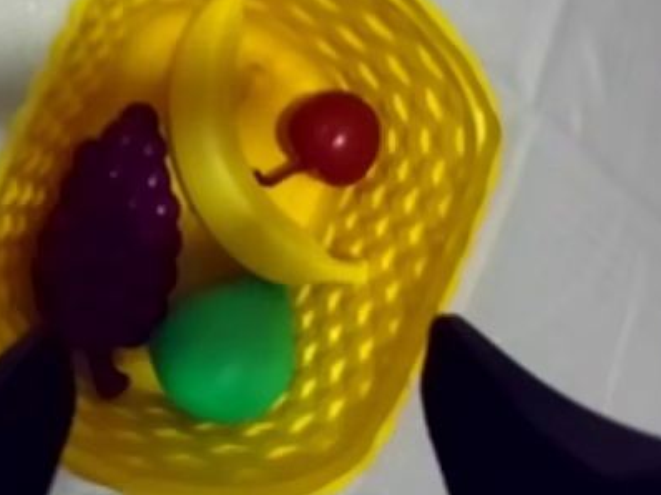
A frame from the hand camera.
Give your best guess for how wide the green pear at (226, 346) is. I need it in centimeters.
6.4 cm
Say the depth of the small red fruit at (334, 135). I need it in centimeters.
29.7 cm
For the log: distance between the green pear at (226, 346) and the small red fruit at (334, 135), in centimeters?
10.7 cm
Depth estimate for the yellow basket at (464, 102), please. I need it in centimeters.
26.5 cm
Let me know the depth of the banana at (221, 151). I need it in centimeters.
28.8 cm
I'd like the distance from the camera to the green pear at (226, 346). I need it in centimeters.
26.5 cm
